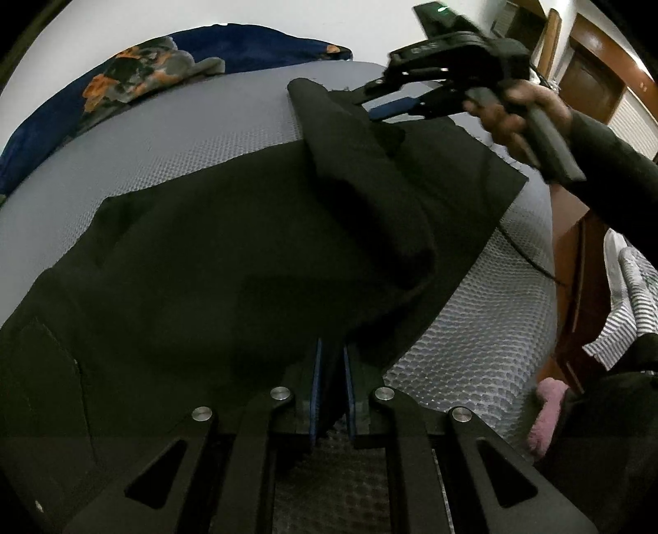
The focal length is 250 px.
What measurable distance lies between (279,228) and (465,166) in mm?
257

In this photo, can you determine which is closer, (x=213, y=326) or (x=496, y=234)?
(x=213, y=326)

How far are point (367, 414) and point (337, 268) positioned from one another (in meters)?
0.093

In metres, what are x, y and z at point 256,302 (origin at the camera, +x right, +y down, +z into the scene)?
(-0.039, 0.013, 0.131)

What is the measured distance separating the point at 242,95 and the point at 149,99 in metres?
0.208

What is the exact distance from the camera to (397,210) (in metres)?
0.149

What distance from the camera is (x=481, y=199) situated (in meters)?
0.234

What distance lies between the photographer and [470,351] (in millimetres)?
134

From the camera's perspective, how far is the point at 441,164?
0.825ft

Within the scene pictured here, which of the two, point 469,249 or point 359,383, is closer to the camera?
point 359,383

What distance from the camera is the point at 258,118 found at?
253 mm

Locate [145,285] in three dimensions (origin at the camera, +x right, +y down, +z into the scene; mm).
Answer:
(-108, 4, 121)

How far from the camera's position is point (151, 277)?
0.124 meters

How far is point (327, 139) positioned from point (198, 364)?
0.585ft

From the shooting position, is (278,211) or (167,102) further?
(167,102)

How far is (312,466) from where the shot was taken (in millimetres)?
96

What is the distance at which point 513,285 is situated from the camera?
0.173 m
